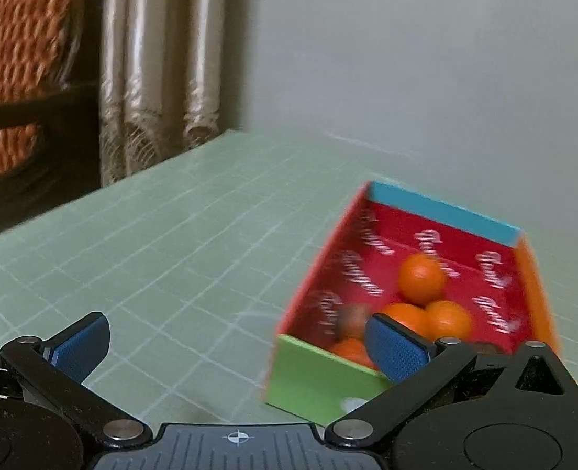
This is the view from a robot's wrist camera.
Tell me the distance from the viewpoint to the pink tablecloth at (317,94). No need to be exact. No pink tablecloth in view, so I can't say.
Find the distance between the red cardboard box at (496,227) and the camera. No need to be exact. 34 cm from the camera.
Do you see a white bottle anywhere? no
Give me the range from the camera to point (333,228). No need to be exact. Maybe 40 cm.
